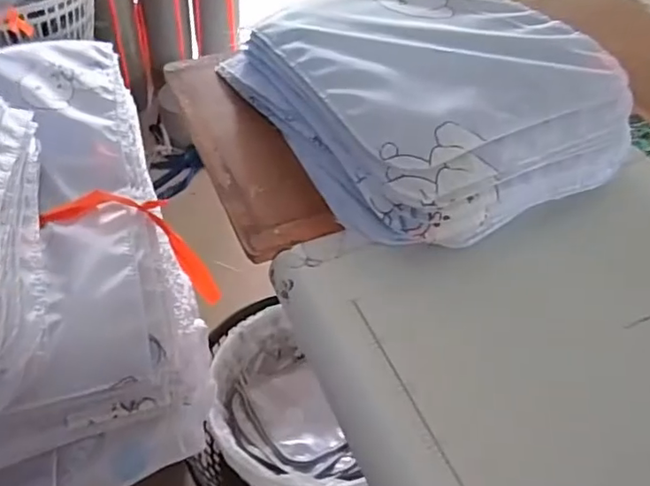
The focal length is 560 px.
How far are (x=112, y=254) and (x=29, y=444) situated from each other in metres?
0.283

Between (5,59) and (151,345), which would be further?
(5,59)

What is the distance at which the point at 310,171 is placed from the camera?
67.5 cm

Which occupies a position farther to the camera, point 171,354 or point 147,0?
point 147,0

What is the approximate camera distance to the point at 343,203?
24.97 inches

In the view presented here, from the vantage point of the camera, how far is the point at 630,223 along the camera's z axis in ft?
2.388

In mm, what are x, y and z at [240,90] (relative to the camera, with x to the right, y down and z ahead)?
(-118, -212, 761)

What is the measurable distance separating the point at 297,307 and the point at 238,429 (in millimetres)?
618

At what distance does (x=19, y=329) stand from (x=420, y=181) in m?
0.411

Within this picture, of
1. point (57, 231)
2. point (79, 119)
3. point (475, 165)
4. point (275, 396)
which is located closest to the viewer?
point (475, 165)

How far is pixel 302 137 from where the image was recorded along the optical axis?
26.54 inches

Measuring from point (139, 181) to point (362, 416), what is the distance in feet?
1.545

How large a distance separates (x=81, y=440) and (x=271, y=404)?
44.9 cm

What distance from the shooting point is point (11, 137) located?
0.637 meters

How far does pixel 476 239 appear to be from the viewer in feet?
1.980

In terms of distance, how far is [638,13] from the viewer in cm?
94.6

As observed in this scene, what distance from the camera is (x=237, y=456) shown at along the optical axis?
3.115ft

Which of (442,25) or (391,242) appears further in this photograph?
(442,25)

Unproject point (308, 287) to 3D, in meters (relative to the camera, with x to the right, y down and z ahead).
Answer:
(-0.017, 0.044, 0.562)

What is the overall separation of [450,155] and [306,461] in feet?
2.344

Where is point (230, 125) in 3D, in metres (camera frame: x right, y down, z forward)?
(-0.134, -0.167, 0.775)

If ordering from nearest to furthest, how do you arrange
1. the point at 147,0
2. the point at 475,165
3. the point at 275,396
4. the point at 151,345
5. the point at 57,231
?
the point at 475,165
the point at 151,345
the point at 57,231
the point at 275,396
the point at 147,0

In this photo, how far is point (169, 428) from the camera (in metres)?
0.807
